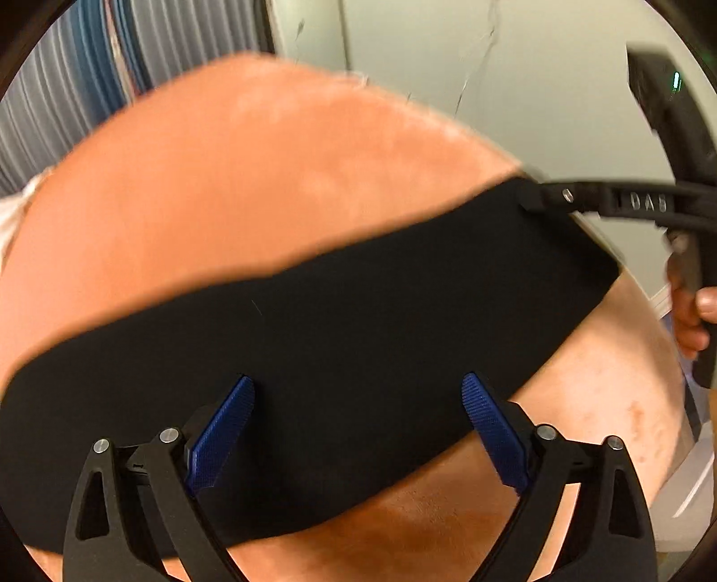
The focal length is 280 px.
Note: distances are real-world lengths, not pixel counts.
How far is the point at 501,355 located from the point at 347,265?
11.1 centimetres

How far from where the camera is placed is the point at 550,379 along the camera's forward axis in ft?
0.457

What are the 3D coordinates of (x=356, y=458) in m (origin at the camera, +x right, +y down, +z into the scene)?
(0.000, 0.079, 0.125)

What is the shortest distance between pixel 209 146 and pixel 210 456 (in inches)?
14.64

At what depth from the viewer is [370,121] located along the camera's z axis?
0.967 ft

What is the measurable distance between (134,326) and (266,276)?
114mm

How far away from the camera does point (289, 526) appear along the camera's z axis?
0.107m

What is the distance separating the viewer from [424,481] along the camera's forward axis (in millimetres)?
121

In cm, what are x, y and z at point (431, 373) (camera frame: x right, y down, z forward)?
(3.9, 3.9, 14.3)

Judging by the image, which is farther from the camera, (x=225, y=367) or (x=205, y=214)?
(x=205, y=214)

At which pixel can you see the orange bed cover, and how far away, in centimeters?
(269, 170), 24.9 centimeters

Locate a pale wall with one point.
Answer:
(493, 67)

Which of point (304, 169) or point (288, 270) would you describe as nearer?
point (288, 270)

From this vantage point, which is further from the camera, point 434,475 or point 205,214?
point 205,214

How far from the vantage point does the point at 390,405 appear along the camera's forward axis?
13.5 centimetres

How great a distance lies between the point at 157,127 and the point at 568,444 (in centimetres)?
71.1

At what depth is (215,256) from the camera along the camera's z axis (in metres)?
0.197

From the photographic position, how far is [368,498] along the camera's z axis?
0.385 ft

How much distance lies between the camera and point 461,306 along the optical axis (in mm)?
161
